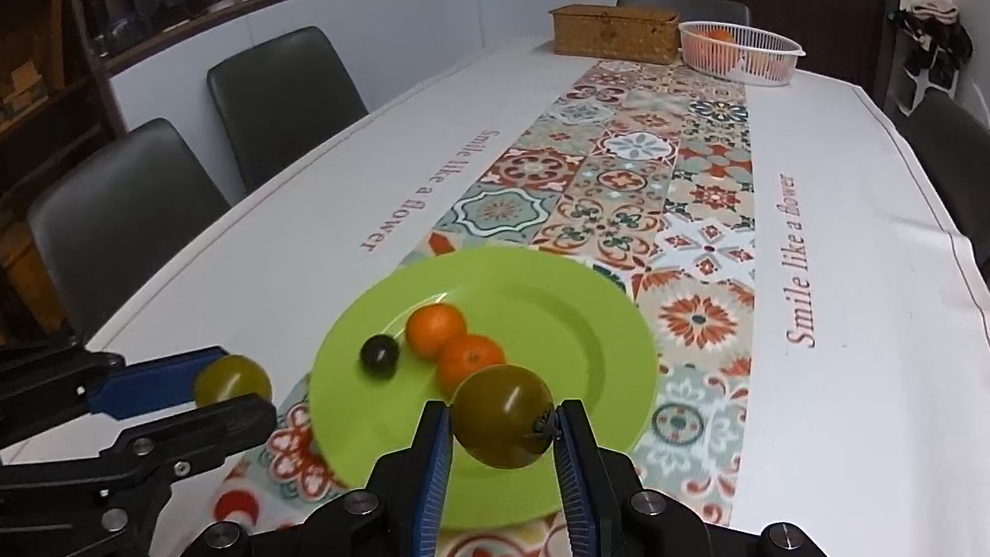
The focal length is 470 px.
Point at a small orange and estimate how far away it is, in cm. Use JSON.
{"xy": [434, 324], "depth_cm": 28.6}
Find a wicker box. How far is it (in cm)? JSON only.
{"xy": [595, 32], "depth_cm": 84.0}
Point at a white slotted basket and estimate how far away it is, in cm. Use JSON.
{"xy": [734, 52], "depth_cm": 70.6}
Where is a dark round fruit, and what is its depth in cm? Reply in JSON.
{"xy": [379, 352], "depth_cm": 29.0}
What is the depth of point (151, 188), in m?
0.681
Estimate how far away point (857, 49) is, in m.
1.512
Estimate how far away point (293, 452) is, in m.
0.264
